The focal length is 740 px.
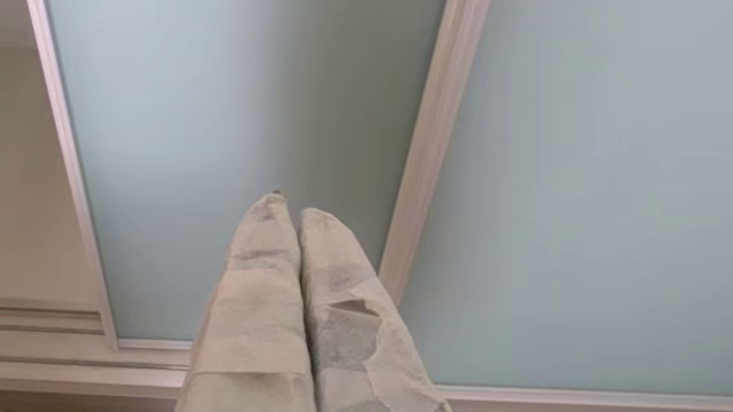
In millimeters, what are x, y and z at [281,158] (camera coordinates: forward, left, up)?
(577, 67, 36)

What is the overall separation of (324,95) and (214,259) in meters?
0.21

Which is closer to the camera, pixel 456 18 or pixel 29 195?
pixel 456 18

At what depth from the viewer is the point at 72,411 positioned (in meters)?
0.77

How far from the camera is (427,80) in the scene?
51.7 cm

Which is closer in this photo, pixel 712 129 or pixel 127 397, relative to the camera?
pixel 712 129

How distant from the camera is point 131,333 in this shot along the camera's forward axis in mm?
748

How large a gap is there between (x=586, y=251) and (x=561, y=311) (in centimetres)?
8.7

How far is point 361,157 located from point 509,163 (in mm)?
107

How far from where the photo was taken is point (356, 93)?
53.6 cm

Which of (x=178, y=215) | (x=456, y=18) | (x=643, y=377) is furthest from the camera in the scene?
(x=643, y=377)

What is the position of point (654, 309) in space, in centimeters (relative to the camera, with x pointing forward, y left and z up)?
(71.2, -25.3, -9.6)

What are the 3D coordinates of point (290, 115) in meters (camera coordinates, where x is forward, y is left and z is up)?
(0.545, 0.057, 0.065)

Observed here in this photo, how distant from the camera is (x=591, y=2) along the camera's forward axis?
46.9 centimetres

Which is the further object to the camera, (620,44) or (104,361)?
(104,361)

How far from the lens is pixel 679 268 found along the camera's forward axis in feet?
2.19

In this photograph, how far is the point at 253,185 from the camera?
0.59m

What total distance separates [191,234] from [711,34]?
40.2 cm

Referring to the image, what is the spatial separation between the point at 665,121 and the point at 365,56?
0.674ft

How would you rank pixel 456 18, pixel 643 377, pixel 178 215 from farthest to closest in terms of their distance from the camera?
pixel 643 377 → pixel 178 215 → pixel 456 18

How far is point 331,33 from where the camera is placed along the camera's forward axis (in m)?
0.50

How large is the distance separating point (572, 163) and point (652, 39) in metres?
0.10

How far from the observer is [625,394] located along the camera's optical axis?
2.719 feet
